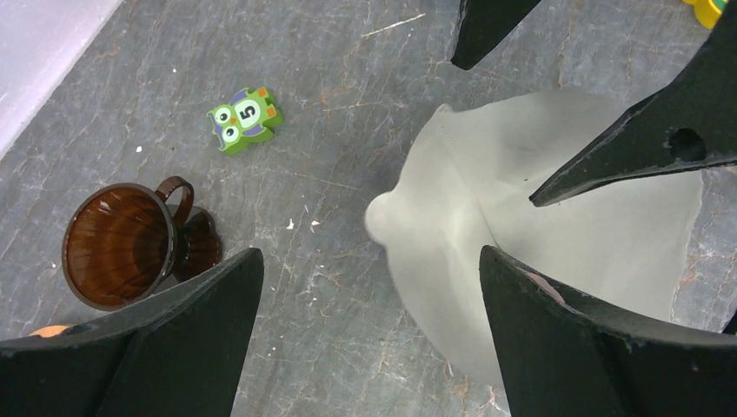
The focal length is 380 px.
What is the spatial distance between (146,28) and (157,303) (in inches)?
18.75

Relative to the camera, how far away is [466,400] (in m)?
0.319

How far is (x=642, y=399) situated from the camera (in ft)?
0.198

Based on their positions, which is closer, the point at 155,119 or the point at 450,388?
the point at 450,388

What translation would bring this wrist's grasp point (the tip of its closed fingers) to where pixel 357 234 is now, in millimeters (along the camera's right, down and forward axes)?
(-14, 5, 209)

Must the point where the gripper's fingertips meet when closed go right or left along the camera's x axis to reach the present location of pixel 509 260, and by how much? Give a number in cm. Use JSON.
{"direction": "right", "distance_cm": 4.8}

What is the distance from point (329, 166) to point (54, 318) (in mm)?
339

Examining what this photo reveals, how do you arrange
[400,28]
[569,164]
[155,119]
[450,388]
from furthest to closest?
1. [155,119]
2. [400,28]
3. [450,388]
4. [569,164]

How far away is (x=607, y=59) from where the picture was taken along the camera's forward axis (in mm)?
346

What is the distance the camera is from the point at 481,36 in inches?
6.09

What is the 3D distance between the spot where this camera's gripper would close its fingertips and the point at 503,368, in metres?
0.062

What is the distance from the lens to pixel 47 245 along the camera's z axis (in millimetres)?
415

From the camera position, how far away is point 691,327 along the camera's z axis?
0.985 feet

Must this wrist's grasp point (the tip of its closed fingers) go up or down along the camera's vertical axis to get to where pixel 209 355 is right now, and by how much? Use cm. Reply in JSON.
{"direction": "down", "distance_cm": 2.1}

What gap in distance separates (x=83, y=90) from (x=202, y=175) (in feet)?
0.656

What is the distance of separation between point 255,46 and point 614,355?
438 millimetres

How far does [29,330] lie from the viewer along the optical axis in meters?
0.402

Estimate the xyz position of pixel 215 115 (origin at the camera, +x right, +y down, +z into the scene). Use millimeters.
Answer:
(-163, -96, 385)

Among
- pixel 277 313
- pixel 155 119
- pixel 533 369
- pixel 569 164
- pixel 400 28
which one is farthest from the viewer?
pixel 155 119

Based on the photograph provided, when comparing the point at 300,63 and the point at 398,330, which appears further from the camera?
the point at 300,63

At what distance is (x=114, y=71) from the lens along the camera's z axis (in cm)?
43.9

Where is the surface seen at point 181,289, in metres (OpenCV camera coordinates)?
(-0.052, 0.022, 0.102)

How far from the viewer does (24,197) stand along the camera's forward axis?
0.431 meters

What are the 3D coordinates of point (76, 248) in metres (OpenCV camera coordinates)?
(-0.255, 0.034, 0.319)

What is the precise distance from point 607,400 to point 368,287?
0.940 ft

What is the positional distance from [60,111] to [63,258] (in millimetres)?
235

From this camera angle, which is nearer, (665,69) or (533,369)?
(533,369)
